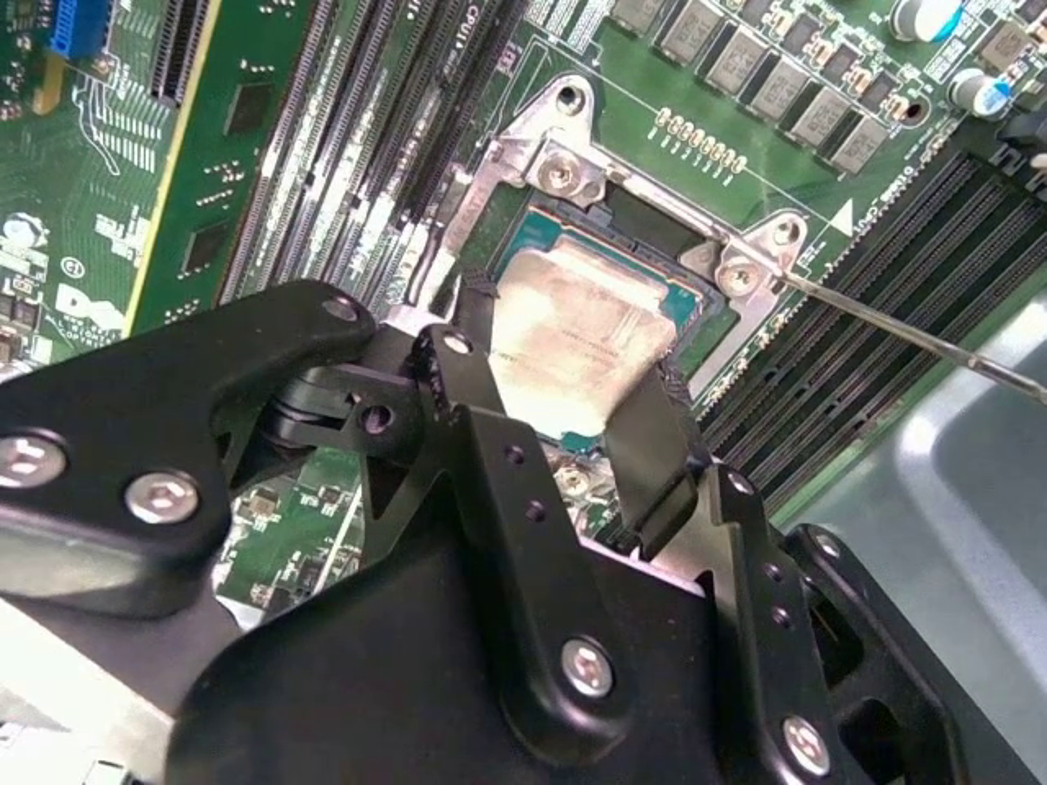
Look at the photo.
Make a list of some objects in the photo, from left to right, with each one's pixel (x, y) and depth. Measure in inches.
green motherboard: [162, 162]; 5.4 in
green RAM module: [234, 100]; 4.3 in

